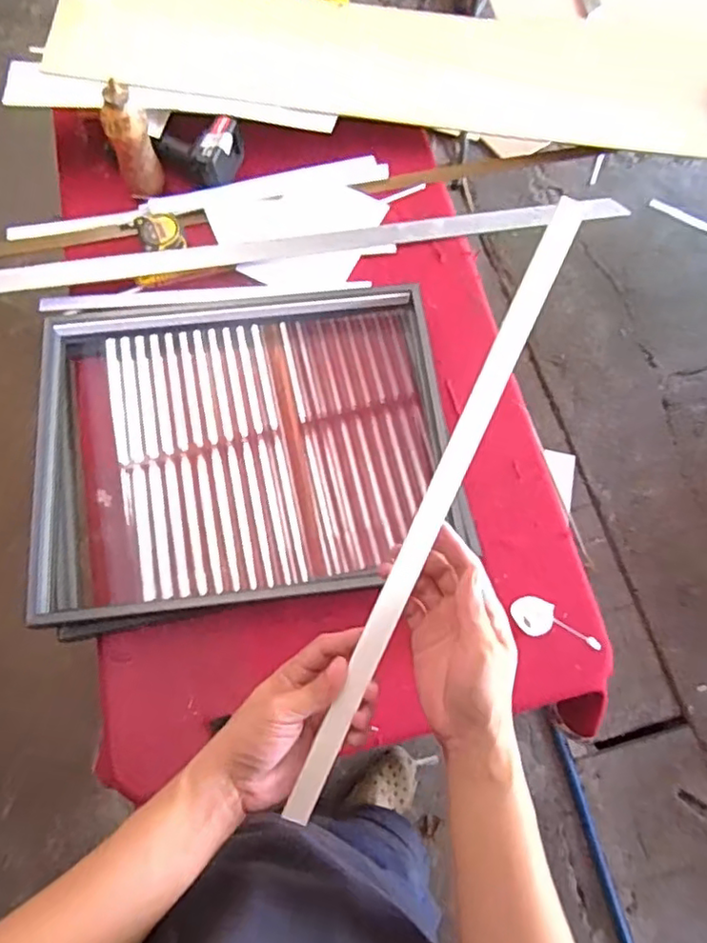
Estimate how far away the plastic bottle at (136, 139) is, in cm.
87.5
